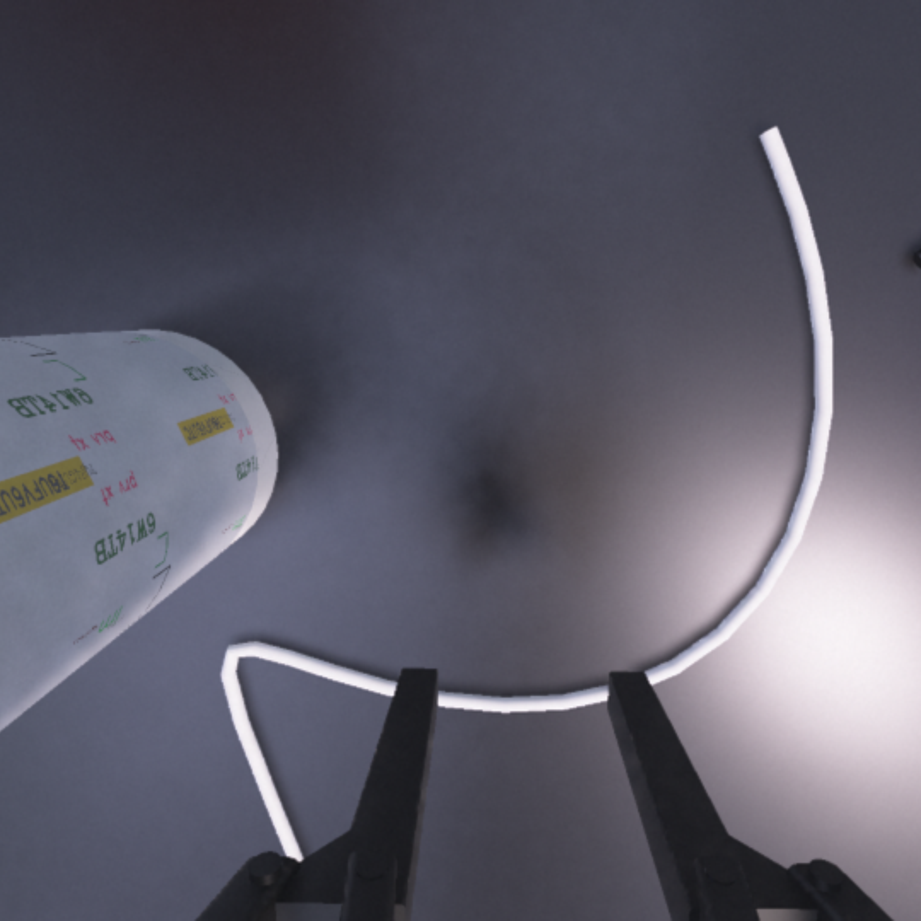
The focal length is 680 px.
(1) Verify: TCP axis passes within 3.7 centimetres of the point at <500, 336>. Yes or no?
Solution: No.
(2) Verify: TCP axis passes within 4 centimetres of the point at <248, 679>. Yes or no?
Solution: No.
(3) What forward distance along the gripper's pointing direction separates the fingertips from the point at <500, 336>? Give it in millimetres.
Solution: 45
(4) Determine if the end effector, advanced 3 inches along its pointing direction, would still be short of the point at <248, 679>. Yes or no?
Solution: No.
